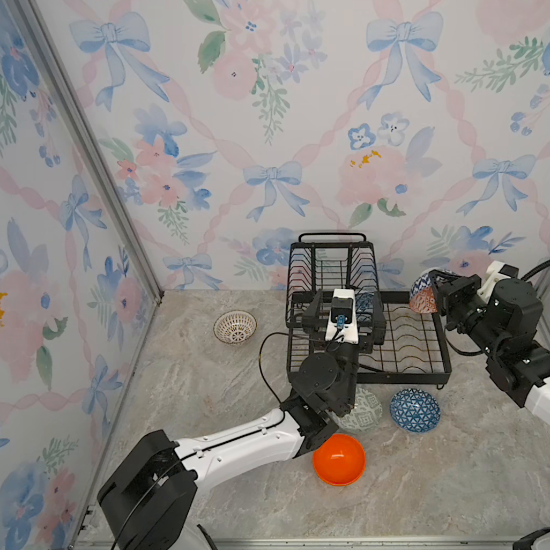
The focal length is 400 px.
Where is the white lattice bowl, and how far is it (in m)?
(230, 326), 1.110 m
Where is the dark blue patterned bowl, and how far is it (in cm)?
(413, 410), 96.7 cm
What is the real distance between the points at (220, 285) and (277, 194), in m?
0.371
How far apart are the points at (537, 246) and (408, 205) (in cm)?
40.4
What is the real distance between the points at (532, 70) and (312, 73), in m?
0.441
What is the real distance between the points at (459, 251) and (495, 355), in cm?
64.1
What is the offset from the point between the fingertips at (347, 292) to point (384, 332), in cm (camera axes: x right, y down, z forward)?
5.8, 7.0, -4.4
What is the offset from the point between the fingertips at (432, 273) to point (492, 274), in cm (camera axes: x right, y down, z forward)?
8.6, 1.1, -6.1
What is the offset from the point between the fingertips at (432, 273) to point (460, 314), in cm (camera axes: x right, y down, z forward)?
2.1, 8.3, -9.1
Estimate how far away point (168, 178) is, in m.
0.970
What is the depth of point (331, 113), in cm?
86.8
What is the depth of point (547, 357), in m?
0.571
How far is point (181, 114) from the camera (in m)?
0.865
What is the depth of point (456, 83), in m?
0.823
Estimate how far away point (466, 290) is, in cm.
65.6
